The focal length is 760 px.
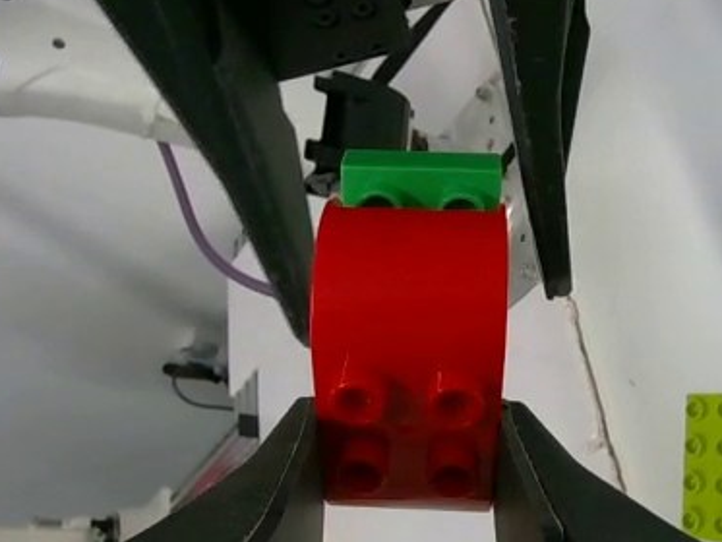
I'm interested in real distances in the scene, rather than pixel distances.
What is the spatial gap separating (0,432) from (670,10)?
148.3 centimetres

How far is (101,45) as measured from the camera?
0.47 meters

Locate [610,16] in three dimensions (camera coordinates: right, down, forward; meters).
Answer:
(0.174, -0.177, 0.524)

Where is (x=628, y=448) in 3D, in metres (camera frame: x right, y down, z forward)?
(0.155, 0.102, 0.425)

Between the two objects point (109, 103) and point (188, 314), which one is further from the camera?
point (188, 314)

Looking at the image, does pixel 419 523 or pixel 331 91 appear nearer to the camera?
pixel 331 91

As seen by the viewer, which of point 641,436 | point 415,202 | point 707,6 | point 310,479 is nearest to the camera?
point 310,479

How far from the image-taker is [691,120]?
1.433 feet

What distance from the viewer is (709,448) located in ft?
1.03

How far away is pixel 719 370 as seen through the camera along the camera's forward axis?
15.05 inches

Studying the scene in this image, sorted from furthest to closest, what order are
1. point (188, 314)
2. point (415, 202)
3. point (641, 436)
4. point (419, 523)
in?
point (188, 314) > point (419, 523) > point (641, 436) > point (415, 202)

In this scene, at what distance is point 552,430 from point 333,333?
384 mm

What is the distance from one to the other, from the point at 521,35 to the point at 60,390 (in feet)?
4.86

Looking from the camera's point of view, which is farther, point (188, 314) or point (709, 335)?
point (188, 314)

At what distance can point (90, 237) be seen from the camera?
119.2 centimetres

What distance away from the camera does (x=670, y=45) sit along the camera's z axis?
46.5cm

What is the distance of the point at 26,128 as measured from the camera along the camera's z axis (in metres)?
1.03

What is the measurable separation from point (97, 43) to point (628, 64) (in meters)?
0.33

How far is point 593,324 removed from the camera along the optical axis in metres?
0.47

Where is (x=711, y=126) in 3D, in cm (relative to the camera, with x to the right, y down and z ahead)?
(20.0, -8.3, 42.2)

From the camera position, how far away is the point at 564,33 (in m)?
0.14

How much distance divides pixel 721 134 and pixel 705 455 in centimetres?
19.4
